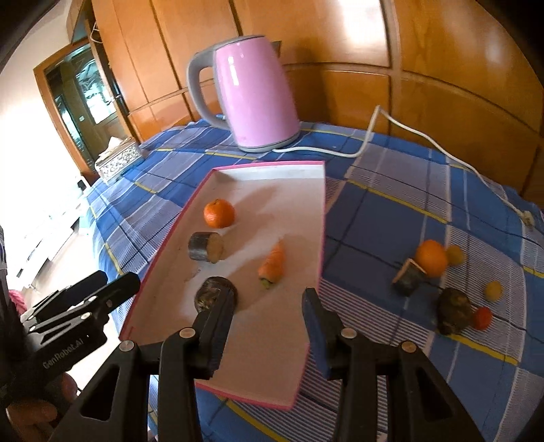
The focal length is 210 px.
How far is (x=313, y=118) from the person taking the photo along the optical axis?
472 mm

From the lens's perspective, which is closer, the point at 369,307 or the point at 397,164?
the point at 369,307

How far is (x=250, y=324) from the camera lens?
18.4cm

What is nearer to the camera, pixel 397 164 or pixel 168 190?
pixel 397 164

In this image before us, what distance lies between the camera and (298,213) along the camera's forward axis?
0.26 metres

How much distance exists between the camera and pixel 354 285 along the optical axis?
0.19 metres

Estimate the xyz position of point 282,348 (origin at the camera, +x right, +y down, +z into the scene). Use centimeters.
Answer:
(1.3, 9.6, 16.3)

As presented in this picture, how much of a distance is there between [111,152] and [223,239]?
0.60 metres

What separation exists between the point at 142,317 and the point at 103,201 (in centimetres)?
48.8

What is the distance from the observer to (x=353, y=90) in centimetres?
35.2

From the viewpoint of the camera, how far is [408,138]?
0.35 metres

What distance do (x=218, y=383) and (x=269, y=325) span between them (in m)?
0.07

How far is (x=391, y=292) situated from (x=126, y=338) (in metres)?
0.28

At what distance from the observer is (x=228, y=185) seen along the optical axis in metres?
0.34

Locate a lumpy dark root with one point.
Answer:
[454,309]

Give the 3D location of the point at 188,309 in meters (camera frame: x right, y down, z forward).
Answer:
(-0.086, 0.078, 0.206)

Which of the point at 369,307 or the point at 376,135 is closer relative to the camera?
the point at 369,307

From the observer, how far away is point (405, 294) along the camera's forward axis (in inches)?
6.44
